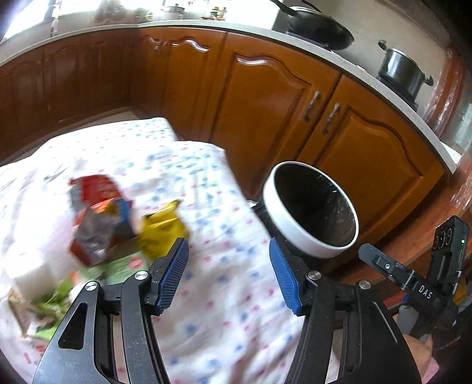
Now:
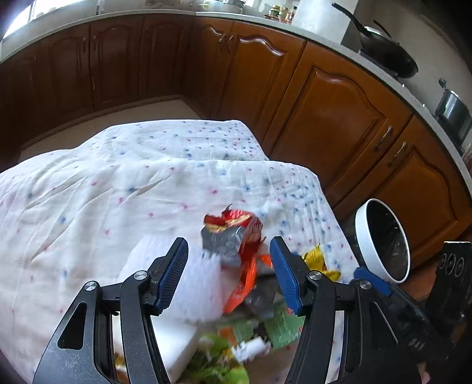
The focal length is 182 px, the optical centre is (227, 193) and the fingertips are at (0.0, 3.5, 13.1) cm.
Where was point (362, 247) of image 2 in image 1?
[271, 212]
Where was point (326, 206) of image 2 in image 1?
[220, 173]
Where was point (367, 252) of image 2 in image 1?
[278, 217]
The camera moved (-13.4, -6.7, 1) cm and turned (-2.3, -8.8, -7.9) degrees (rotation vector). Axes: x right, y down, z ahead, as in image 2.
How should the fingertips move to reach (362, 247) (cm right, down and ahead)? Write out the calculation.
Same point in image 1: (271, 212)
Lens distortion: too large to triangulate
Depth by eye ≈ 24.4 cm
Right of the camera ≈ 23.7 cm
Down from the camera ≈ 9.3 cm
Offset = (right, down, depth) - fingertips = (23.7, 9.3, 24.4) - (0.0, 3.5, 13.1) = (23.7, 5.8, 11.3) cm
Would closing now pinch that exact spot? no
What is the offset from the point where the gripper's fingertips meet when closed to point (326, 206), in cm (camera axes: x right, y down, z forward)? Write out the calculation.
Same point in image 1: (220, 173)
Lens distortion: too large to triangulate
Depth by eye ≈ 28.8 cm
Right of the camera ≈ 17.5 cm
Down from the camera ≈ 2.2 cm
Offset = (right, down, depth) - fingertips = (17.5, 2.2, 28.8) - (0.0, 3.5, 13.1) = (17.5, -1.3, 15.7) cm
Would closing now pinch that exact spot? no
